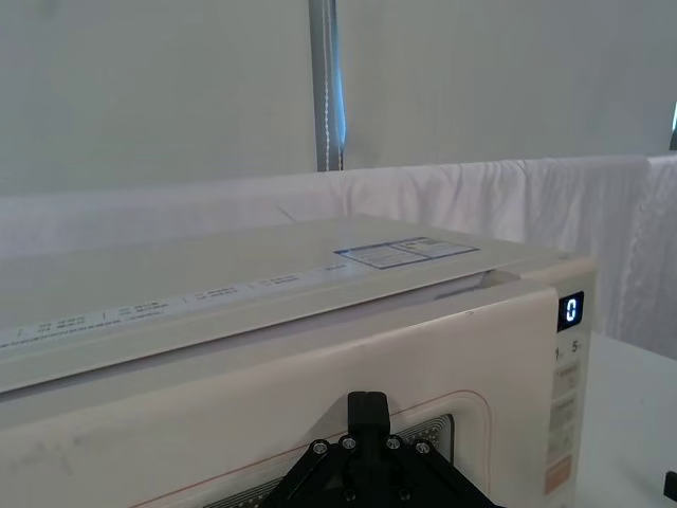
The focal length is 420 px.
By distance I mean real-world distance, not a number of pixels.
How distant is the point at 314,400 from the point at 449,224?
21.83 inches

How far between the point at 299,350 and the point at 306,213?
0.394 meters

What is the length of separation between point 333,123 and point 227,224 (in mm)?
399

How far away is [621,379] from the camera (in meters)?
0.593

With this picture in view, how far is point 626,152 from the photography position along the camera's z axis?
1298mm

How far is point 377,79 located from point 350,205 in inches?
15.64

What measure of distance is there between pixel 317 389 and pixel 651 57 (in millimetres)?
1566

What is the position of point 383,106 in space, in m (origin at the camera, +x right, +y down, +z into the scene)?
(0.087, -0.309, 0.872)

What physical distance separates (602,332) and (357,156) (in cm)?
69.8

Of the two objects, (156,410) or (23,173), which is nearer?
(156,410)

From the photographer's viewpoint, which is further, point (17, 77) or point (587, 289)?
point (17, 77)

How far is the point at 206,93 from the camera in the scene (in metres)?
0.707

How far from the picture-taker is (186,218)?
48.4 centimetres

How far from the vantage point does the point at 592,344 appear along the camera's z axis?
70.2 cm

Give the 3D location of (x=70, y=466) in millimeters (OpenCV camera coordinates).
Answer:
(-87, 68, 134)

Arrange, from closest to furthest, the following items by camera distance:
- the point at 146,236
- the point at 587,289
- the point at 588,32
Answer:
the point at 587,289 < the point at 146,236 < the point at 588,32

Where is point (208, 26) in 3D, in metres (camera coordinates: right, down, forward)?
(-0.220, -0.378, 0.691)

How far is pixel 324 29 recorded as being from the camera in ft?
2.563

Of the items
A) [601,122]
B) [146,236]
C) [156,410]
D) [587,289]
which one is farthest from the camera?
[601,122]

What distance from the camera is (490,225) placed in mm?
732

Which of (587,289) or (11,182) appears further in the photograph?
(11,182)

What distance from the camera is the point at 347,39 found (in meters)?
0.806

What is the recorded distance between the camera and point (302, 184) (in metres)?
0.554
